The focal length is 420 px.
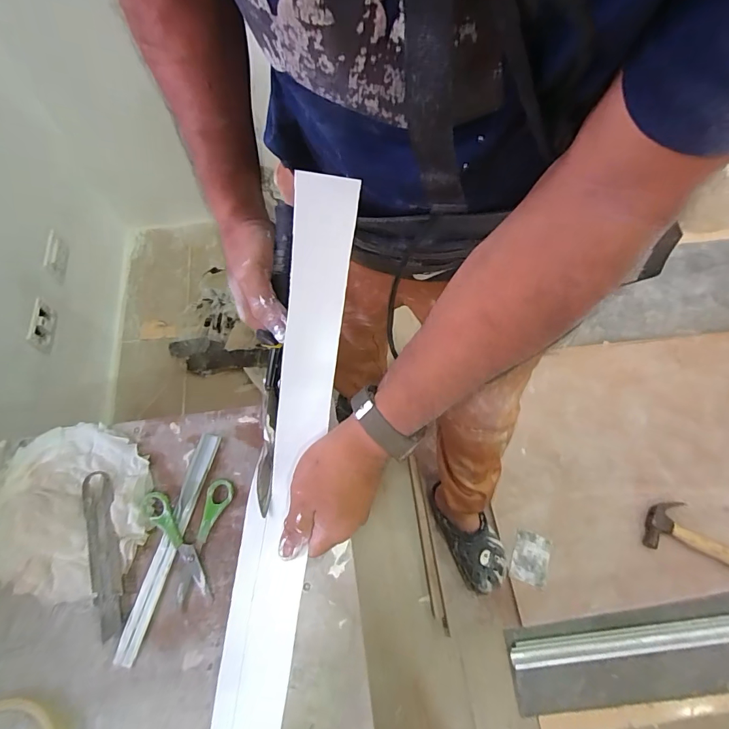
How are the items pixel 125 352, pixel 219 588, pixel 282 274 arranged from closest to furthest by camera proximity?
pixel 282 274
pixel 219 588
pixel 125 352

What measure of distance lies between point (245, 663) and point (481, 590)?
0.689 metres

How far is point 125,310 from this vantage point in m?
1.270

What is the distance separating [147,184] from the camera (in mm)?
1368

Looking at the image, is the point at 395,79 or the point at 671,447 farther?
the point at 671,447

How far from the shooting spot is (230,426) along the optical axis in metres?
0.494

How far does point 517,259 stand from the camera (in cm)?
23.9

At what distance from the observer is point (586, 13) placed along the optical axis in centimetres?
16.5

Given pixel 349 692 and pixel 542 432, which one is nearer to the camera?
pixel 349 692

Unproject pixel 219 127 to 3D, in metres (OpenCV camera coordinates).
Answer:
(-0.111, -0.181, 0.320)

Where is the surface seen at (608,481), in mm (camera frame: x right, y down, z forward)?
(590, 282, 1016)

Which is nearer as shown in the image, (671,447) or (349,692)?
(349,692)

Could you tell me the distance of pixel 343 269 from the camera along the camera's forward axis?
29.6cm

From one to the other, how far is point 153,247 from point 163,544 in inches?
48.24

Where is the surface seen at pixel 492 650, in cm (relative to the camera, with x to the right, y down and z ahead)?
(26.6, 59.6, 87.7)

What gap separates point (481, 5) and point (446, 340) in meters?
0.164

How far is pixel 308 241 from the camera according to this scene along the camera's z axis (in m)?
0.283

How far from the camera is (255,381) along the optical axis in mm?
1166

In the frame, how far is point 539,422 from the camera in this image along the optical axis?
108.2 centimetres

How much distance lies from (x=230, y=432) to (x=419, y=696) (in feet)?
2.389

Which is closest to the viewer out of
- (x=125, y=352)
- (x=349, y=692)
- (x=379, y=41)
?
(x=379, y=41)

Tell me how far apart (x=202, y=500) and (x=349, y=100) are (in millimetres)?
403

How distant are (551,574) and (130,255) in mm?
1459
